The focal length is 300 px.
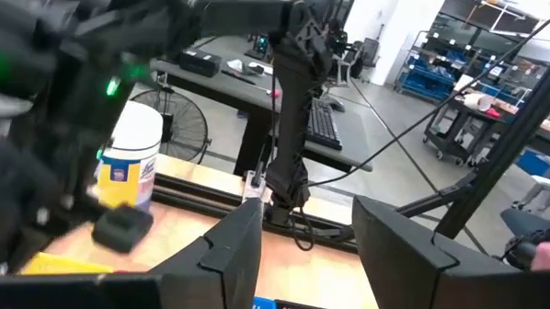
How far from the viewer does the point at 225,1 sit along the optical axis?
0.275 meters

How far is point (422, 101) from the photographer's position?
5.656 m

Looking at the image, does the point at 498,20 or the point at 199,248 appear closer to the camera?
the point at 199,248

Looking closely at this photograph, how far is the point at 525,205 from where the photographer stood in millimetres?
2812

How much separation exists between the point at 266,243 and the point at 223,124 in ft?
8.011

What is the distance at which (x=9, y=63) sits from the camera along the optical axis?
0.180m

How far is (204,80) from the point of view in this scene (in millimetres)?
949

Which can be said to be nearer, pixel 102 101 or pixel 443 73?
pixel 102 101

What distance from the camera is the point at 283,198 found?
61.2 centimetres

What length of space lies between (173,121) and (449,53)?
506.8cm

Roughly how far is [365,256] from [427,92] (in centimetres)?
610.7

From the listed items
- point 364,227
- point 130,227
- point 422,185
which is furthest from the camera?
point 422,185

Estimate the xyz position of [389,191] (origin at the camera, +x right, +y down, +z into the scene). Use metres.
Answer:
(1.085, 0.353, 2.807)

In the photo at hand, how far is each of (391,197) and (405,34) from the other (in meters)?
3.726

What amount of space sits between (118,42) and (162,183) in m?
0.485

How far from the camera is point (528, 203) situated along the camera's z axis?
275.4cm

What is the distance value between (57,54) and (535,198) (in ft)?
12.184

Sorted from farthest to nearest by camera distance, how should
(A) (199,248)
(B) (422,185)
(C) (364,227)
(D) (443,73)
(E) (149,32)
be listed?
1. (D) (443,73)
2. (B) (422,185)
3. (E) (149,32)
4. (C) (364,227)
5. (A) (199,248)

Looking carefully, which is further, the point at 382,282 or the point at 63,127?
the point at 63,127

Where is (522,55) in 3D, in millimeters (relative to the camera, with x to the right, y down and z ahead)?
(3910, -1560, 4617)

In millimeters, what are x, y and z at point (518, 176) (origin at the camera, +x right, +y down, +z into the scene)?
(3643, 324, 4383)

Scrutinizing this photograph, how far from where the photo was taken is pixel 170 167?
71.9 cm

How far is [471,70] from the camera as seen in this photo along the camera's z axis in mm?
4965
